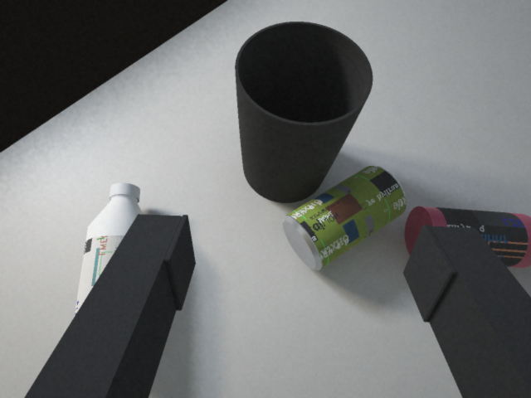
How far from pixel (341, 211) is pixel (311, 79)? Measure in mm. 144
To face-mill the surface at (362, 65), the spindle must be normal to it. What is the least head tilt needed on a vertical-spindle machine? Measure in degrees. 89
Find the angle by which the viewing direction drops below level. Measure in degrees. 66
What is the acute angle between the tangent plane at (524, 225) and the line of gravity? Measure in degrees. 76
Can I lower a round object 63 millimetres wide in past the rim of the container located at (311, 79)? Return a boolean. true
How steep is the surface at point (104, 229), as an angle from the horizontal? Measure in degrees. 6
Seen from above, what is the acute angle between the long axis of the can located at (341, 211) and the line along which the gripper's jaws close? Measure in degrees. 35
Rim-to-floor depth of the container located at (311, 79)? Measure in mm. 156
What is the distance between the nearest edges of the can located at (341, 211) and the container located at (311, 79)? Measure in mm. 13
